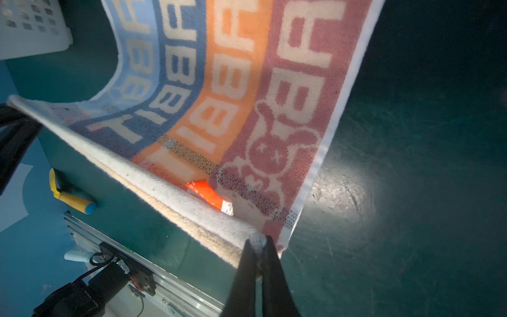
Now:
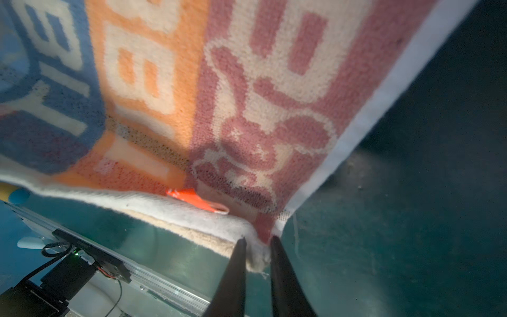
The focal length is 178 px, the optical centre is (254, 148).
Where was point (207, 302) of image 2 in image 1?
[221, 311]
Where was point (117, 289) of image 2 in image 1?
[137, 308]
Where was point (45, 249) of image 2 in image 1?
[92, 257]
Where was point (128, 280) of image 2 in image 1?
[153, 293]
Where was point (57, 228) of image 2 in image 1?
[103, 241]
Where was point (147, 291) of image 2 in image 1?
[168, 304]
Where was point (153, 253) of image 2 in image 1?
[183, 259]
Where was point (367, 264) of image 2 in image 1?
[326, 249]
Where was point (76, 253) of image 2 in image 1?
[117, 262]
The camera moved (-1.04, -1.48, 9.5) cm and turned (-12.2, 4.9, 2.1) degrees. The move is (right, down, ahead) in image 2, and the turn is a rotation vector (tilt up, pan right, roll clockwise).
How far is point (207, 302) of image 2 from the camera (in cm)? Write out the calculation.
Same point in image 1: (221, 311)
Lens distortion: small, but non-square pixels can throw off triangulation
Estimated depth ≈ 26.4 cm
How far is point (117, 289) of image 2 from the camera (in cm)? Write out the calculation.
Same point in image 1: (137, 308)
Lens distortion: small, but non-square pixels can throw off triangulation
Estimated depth ≈ 45.4 cm
